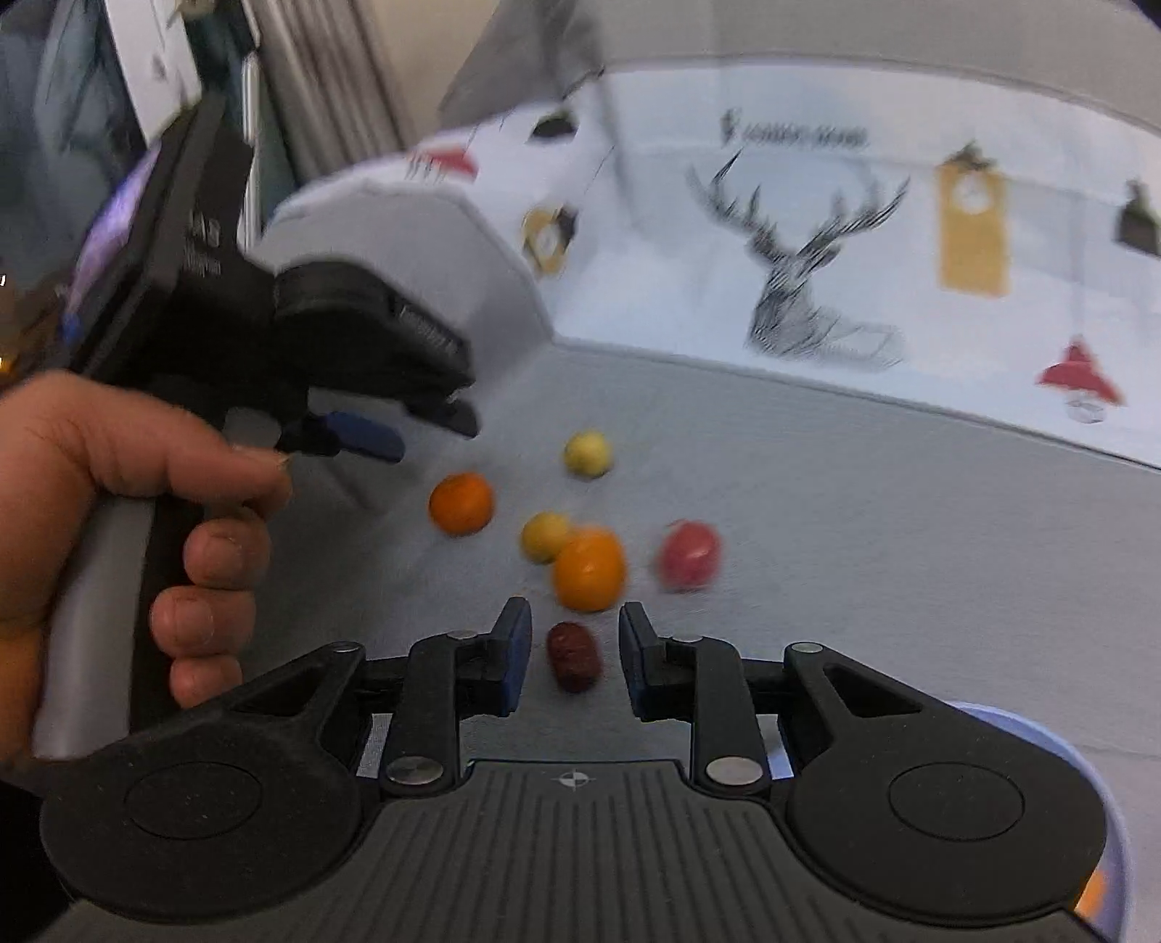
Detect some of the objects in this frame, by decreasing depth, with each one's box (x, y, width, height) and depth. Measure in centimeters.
1. small yellow fruit: [563, 430, 50, 49]; 31.4 cm
2. orange fruit: [428, 472, 67, 64]; 30.6 cm
3. small yellow fruit: [520, 511, 52, 53]; 28.1 cm
4. orange fruit: [553, 527, 74, 85]; 25.3 cm
5. red fruit: [657, 521, 64, 70]; 24.8 cm
6. dark red fruit: [546, 622, 56, 71]; 23.3 cm

